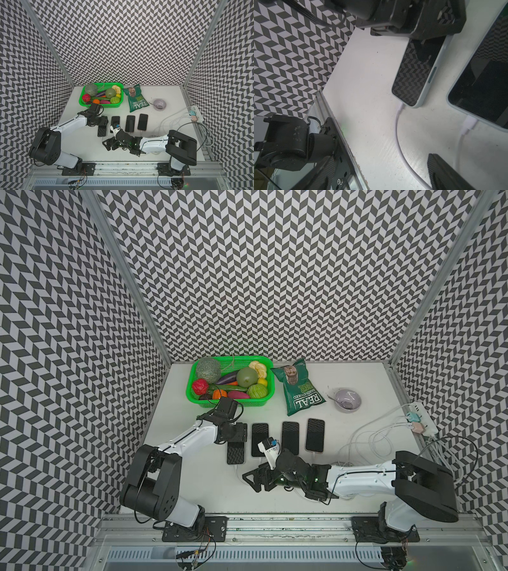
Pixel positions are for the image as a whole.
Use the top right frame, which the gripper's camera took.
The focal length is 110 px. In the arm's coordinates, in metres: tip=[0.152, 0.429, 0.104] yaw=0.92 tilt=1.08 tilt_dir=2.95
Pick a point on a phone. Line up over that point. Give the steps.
Phone: at (419, 72)
Where the gripper would land: (413, 156)
Error right in the picture ≈ 0.038 m
Error up in the picture ≈ 0.115 m
Picture right, in the arm's axes = (cos(yaw), sin(yaw)) = (cos(0.92), sin(0.92)) = (0.606, 0.796)
Picture up, in the arm's axes = (-sin(yaw), cos(yaw)) = (-0.796, 0.606)
Move = error right × picture right + error up × picture up = 0.038 × (0.606, 0.796) + 0.115 × (-0.796, 0.606) = (-0.069, 0.100) m
Target = tip + move = (0.152, 0.429) + (-0.069, 0.100) = (0.083, 0.529) m
Distance to move = √((-0.069)² + 0.100²) = 0.121 m
Lined up already (within 0.02 m)? 0.121 ≥ 0.02, so no
